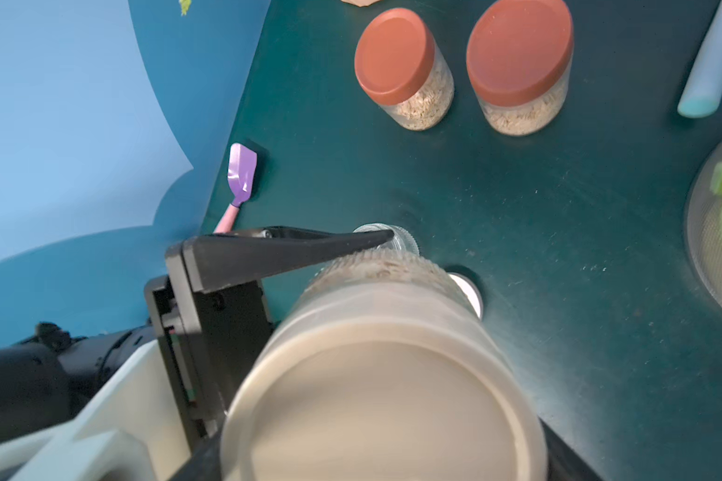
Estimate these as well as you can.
**Question:** Would the jar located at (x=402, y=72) be close enough for the gripper fingertips to reach if they can move at most 60 centimeters in a straight line? Yes or no?
**Answer:** yes

**Question:** Need to move the gripper away from the lid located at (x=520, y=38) — which way sideways should it go?
**Answer:** left

**Question:** In the camera frame, which vertical direction should the end effector take to avoid the lid: down or up?
**Answer:** down

